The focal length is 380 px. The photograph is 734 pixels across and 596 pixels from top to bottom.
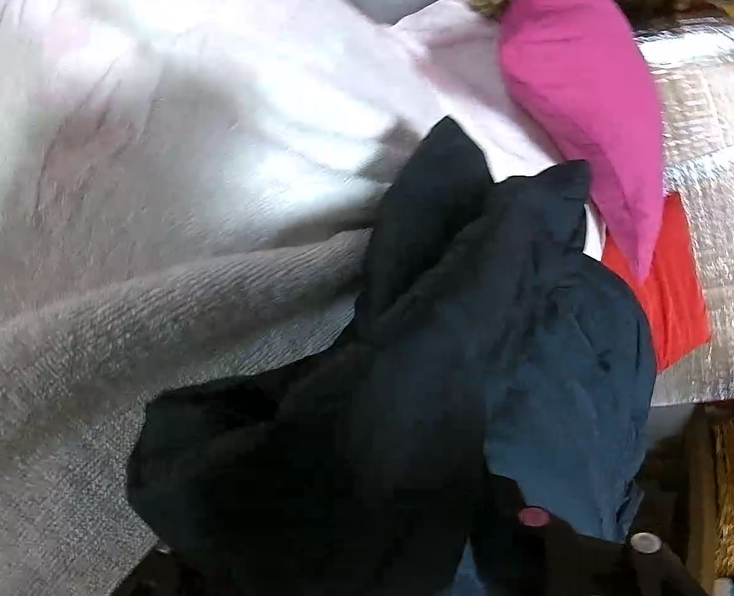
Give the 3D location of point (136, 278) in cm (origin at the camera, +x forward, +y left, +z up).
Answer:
(10.9, 7.7, 0.9)

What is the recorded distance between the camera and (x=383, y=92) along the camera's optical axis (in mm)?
267

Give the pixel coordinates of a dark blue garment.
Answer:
[558, 358]

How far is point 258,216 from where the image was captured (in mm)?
152

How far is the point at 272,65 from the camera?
0.611 ft

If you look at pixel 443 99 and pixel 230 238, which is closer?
pixel 230 238

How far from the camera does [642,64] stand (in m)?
0.338

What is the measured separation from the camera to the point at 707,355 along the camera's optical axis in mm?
689

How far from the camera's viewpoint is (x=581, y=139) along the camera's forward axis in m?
0.316

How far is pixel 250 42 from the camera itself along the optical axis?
0.179 metres

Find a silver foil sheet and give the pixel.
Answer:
(731,222)

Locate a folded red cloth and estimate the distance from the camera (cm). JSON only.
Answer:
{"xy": [676, 302], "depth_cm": 69.7}

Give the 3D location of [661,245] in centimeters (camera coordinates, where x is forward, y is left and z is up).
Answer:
(67.5, -66.7, 14.8)

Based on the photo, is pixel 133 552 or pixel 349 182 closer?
pixel 133 552

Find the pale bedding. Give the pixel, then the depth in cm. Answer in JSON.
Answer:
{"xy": [125, 141], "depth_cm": 11.8}

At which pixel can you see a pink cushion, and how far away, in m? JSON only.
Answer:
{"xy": [577, 98], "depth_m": 0.285}

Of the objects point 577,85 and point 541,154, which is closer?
point 577,85

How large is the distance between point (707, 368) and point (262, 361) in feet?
3.602

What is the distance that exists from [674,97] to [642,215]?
505 millimetres

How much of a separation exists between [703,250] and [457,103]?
773 millimetres

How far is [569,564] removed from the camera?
0.051 meters

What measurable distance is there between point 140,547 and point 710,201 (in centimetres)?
106.8
